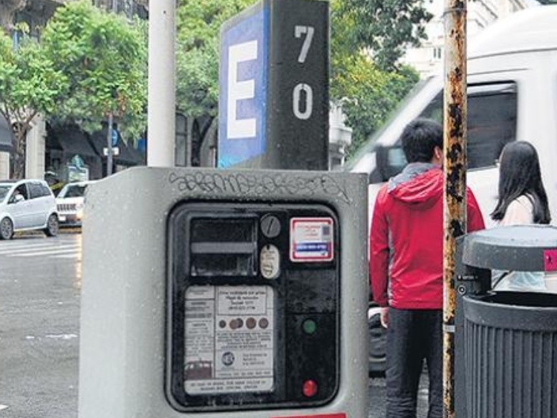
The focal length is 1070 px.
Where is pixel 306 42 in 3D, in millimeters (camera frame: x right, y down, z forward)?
(81, -483, 3089)

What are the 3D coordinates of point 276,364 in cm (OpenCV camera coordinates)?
(0, 41, 279)

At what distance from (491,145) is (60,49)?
1040 inches

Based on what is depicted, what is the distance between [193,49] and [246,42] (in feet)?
129

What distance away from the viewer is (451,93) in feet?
13.2

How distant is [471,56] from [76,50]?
85.0 ft

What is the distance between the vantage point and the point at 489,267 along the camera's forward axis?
347 cm

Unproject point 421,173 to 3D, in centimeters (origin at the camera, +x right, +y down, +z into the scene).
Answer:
(70, -18, 524)

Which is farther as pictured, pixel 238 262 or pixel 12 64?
pixel 12 64

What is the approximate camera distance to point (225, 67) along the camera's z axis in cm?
344

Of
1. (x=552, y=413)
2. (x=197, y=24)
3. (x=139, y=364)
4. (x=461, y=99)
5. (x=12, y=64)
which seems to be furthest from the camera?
(x=197, y=24)

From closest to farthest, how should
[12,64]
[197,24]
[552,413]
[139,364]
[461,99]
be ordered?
[139,364], [552,413], [461,99], [12,64], [197,24]

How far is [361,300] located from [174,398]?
21.9 inches

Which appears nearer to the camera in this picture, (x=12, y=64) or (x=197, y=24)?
(x=12, y=64)

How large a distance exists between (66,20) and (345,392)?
32.2m

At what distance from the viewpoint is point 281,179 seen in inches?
109

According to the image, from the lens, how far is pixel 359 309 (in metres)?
2.84

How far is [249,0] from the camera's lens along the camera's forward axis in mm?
41120

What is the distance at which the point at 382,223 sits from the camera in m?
5.28

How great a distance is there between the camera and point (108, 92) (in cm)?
3394

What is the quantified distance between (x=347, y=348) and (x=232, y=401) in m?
0.33

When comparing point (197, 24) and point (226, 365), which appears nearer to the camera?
point (226, 365)

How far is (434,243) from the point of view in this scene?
5.14m
